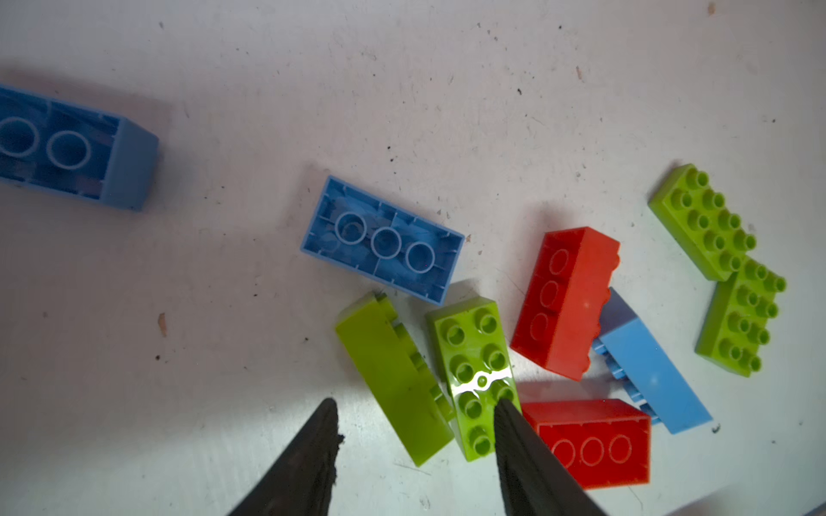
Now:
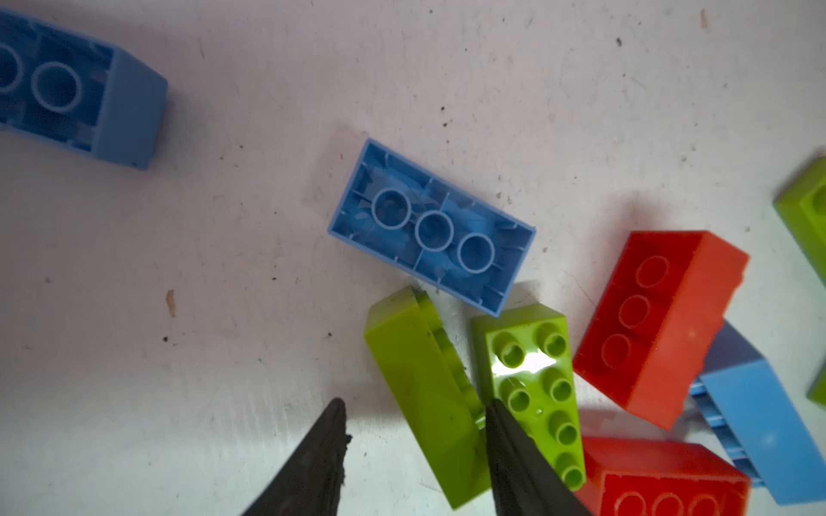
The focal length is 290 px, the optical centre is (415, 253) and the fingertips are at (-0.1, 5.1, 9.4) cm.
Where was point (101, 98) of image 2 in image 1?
[108, 157]
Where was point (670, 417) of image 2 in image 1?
[578, 371]
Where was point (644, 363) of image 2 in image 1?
[554, 331]
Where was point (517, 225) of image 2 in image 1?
[449, 233]
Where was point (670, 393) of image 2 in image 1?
[577, 352]
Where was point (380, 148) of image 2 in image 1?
[339, 182]
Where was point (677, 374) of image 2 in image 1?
[580, 337]
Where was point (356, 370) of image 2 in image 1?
[331, 368]
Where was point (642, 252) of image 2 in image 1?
[553, 247]
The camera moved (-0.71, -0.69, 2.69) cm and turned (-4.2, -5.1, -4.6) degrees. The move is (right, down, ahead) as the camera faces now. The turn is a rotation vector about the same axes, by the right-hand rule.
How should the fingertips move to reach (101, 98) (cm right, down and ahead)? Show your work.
Match in image 1: (108, 157)
Lens distortion: small
With the camera's turn undone = (108, 157) rotated by (4.2, 5.1, 4.6) degrees = (159, 120)
Disparity in x = 159 - 101 = 58 px
Pixels from centre = 159 - 415 = -256 px
Depth = (focal length * move right - pixels from centre * move ahead) / disparity = (290 * (-0.71) - (-256) * 2.69) / 58 = (-205.9 - (-688.64)) / 58 = 482.74 / 58 = 8.3 cm
Right of the camera ≈ -9.1 cm
Down from the camera ≈ -4.2 cm
Offset = (right, down, depth) - fingertips = (-9.1, -4.2, 8.3) - (-0.1, 5.1, 9.4) = (-9.0, -9.3, -1.1) cm
Between the fingers? no
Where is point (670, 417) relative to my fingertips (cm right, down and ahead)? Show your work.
Match in image 1: (578, 371)
Lens distortion: small
With the camera's turn undone = (578, 371) rotated by (4.2, 5.1, 4.6) degrees = (599, 366)
Disparity in x = 599 - 670 = -71 px
Pixels from centre = 599 - 415 = 184 px
Depth = (focal length * move right - pixels from centre * move ahead) / disparity = (290 * (-0.71) - 184 * 2.69) / (-71) = (-205.9 - 494.96) / (-71) = -700.86 / (-71) = 9.9 cm
Right of the camera ≈ 8.7 cm
Down from the camera ≈ 5.2 cm
Offset = (right, down, depth) - fingertips = (8.7, 5.2, 9.9) - (-0.1, 5.1, 9.4) = (8.8, 0.1, 0.5) cm
Between the fingers? no
